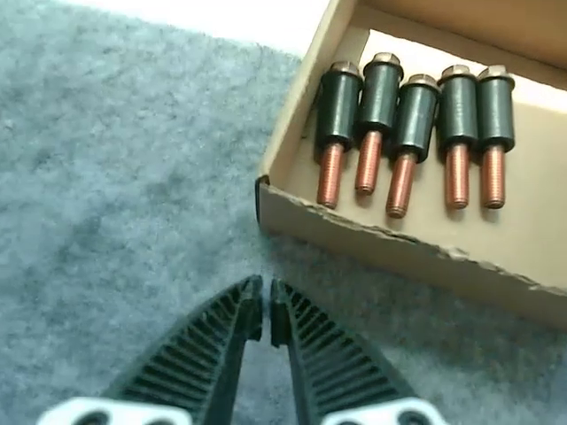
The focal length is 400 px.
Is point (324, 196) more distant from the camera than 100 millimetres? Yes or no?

Yes

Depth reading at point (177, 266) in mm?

It's 171 millimetres away.

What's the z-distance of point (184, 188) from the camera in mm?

185 millimetres or so.

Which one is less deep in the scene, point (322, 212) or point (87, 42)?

Point (322, 212) is nearer the lens.

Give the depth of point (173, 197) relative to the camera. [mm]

The depth is 183 millimetres.

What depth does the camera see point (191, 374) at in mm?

Point (191, 374) sits about 86 millimetres away.

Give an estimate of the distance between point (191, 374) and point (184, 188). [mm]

Best guess: 113 millimetres.

